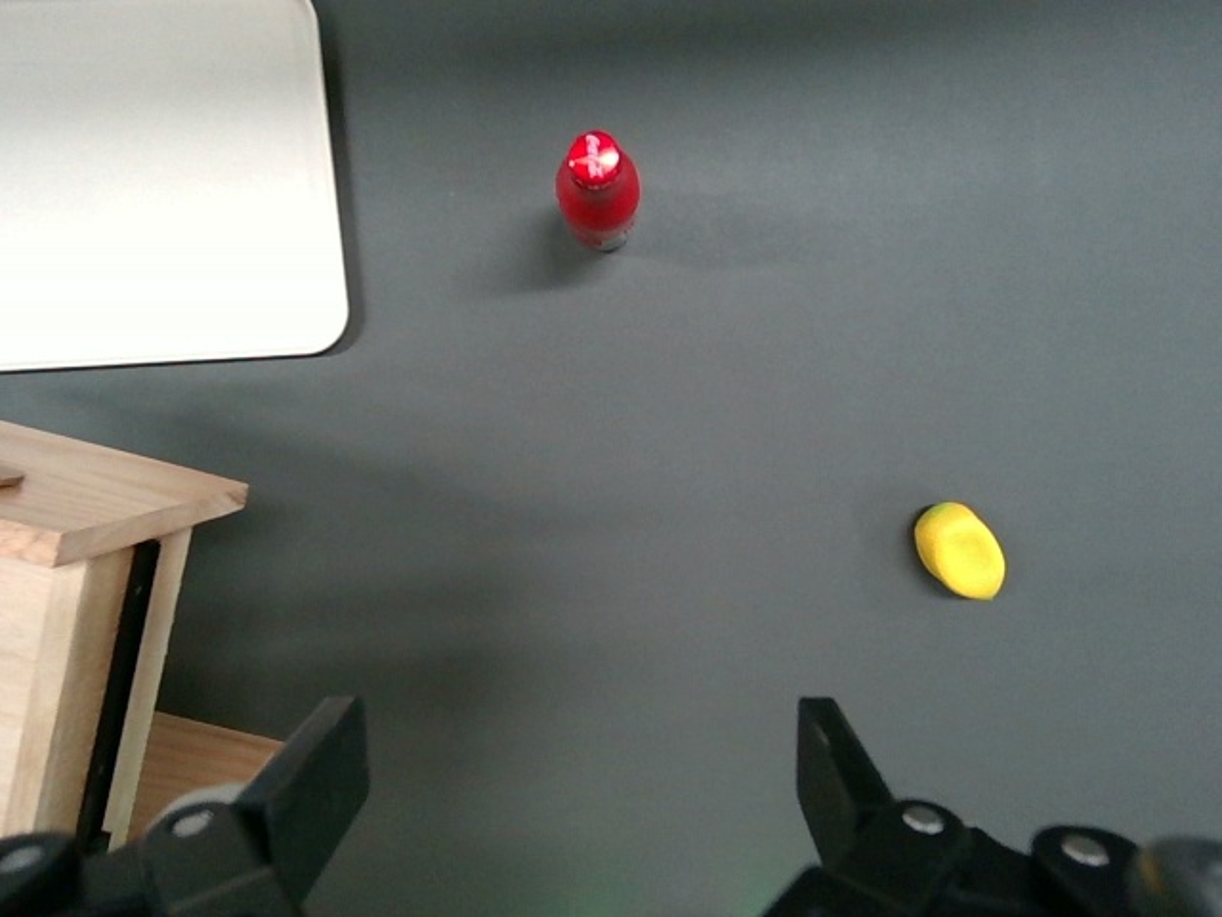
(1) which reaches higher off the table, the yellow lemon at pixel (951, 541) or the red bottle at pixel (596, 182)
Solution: the red bottle
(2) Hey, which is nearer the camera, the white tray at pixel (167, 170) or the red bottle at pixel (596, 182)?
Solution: the red bottle
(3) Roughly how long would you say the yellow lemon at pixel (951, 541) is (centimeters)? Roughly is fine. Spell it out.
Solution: eight centimetres
